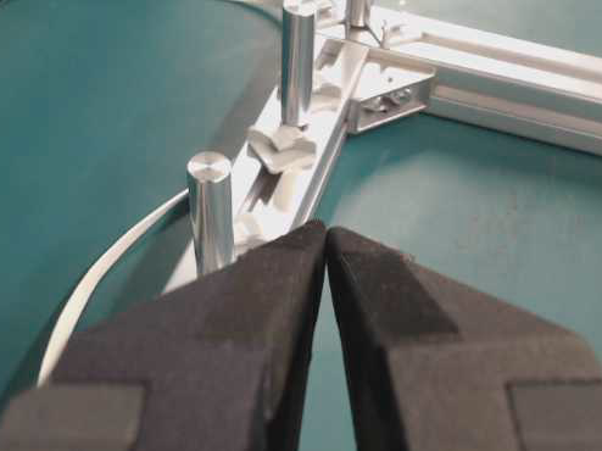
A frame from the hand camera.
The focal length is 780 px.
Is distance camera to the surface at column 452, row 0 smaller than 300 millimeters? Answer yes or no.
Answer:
no
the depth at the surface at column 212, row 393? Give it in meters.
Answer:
About 0.089 meters from the camera.
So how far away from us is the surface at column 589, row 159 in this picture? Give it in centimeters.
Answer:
Estimated at 33.9 centimeters.
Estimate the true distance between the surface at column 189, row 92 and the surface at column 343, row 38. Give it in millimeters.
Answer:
My estimate is 74 millimeters.
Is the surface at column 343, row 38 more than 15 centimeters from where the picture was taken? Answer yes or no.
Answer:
yes
